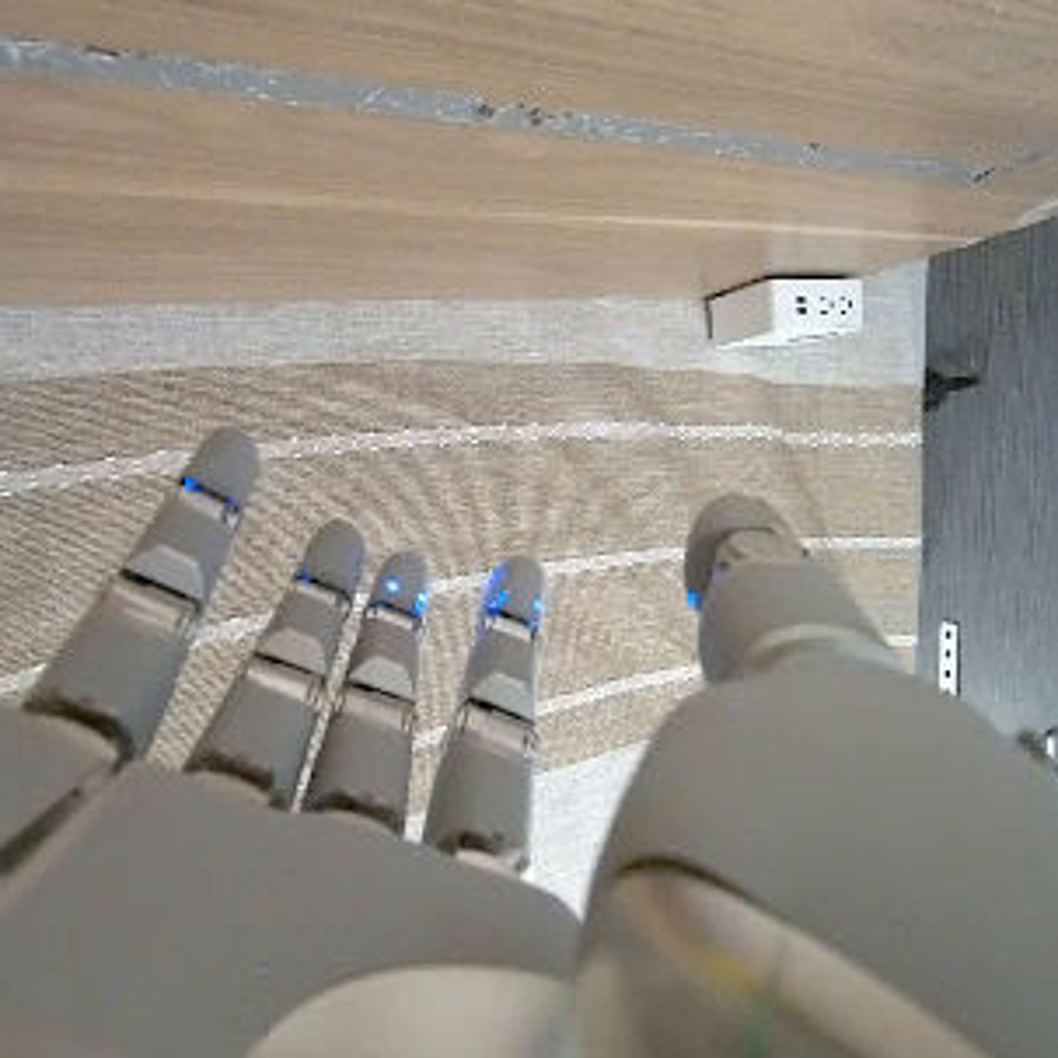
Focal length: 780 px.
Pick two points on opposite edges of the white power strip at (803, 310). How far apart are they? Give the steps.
Actual span ≈ 15.7 cm
Endpoints: (711, 317), (861, 306)
Span in pixels = √((861 − 711)² + (317 − 306)²) = 150 px
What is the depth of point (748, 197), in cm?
47.9
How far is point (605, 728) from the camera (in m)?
0.725
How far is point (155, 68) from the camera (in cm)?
25.3
